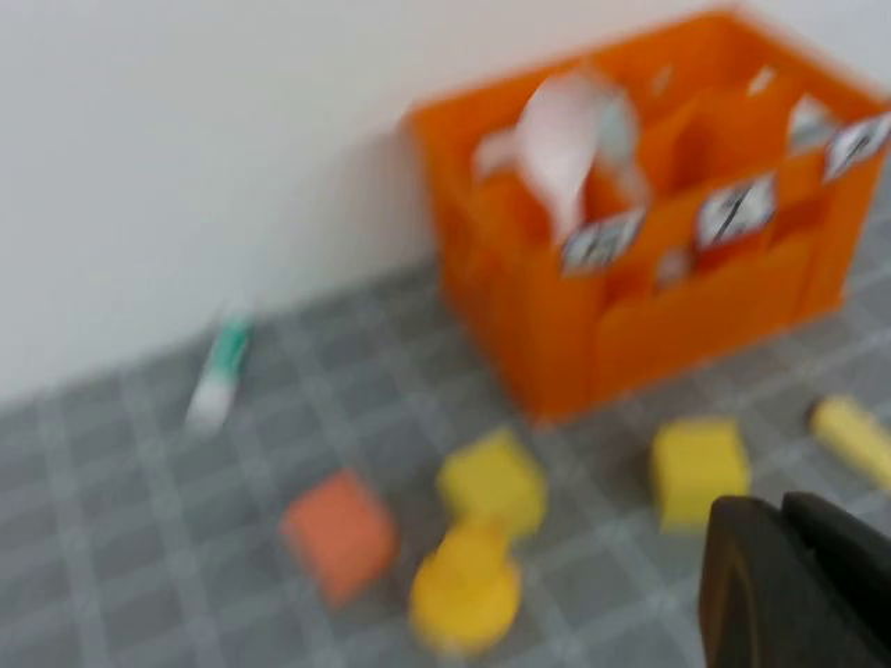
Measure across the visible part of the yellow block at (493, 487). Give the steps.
Real size: about 5.3 cm
Endpoints: (470, 446), (521, 536)
Size in the image = sqrt((521 - 470)^2 + (536 - 446)^2) = 103 px
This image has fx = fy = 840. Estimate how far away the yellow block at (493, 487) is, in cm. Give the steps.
Distance from the camera = focal length * real size / size in the image = 840 * 5.3 / 103 = 43.2 cm
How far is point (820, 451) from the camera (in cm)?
44.6
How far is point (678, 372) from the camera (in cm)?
49.1
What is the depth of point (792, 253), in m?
0.452
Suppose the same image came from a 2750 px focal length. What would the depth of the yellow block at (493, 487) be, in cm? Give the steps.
Distance from the camera = focal length * real size / size in the image = 2750 * 5.3 / 103 = 141.5 cm
